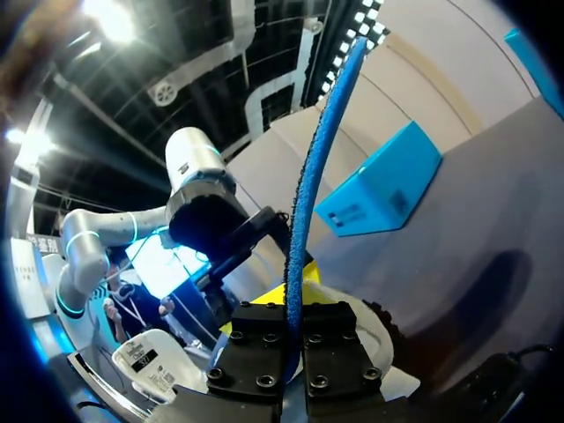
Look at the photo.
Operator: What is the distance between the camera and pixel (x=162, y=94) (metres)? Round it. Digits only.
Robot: 2.79
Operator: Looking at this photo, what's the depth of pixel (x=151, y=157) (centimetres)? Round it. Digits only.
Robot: 382
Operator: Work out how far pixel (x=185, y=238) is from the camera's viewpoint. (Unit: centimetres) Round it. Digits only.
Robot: 16
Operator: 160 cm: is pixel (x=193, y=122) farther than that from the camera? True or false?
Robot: True
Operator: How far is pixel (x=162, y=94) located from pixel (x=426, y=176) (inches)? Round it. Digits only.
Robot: 197
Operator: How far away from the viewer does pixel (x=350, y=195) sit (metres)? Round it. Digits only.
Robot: 0.41
